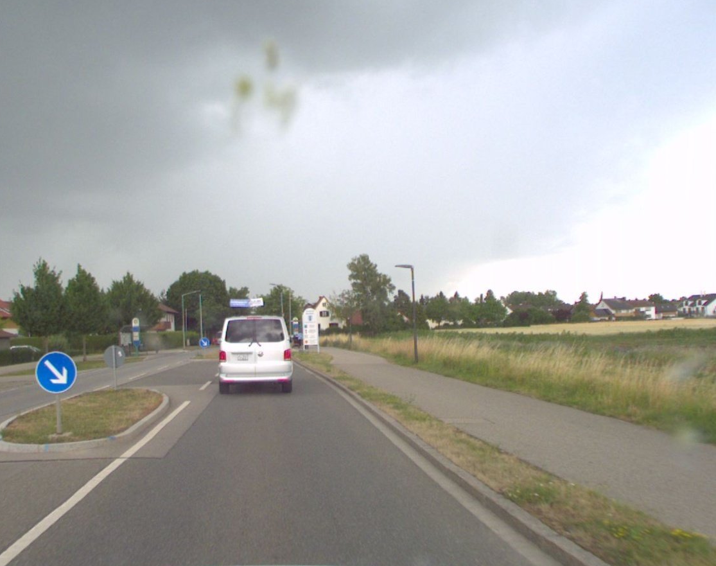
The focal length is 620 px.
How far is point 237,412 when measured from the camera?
11.6 meters

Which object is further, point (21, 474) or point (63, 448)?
point (63, 448)

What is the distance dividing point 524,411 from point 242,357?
6511 mm

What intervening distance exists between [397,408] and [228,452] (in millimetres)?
4324

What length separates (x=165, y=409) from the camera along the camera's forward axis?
11.7 metres

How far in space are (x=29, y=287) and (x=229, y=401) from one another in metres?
27.1

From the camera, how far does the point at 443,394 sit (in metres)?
14.6

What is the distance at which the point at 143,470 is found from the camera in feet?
21.6

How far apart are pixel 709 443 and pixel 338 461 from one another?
15.7 feet

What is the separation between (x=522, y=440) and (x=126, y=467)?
5.05 meters

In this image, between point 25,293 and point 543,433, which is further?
point 25,293

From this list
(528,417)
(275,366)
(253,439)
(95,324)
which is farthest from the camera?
(95,324)

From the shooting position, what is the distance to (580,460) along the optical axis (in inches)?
281

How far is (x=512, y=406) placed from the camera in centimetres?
1227

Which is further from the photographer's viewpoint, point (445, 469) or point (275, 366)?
point (275, 366)

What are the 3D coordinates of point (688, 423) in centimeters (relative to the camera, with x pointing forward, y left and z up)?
(977, -463, -203)

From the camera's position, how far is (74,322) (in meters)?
35.1

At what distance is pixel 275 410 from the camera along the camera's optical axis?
12056mm

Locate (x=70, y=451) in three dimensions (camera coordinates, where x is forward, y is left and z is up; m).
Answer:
(7.76, 3.89, -2.23)

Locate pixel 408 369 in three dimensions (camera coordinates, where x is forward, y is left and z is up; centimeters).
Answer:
(2463, -180, -334)

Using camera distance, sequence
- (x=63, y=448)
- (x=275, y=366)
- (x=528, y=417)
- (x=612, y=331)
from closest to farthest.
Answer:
(x=63, y=448)
(x=528, y=417)
(x=275, y=366)
(x=612, y=331)

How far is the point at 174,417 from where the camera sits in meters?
11.0

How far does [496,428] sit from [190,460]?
183 inches
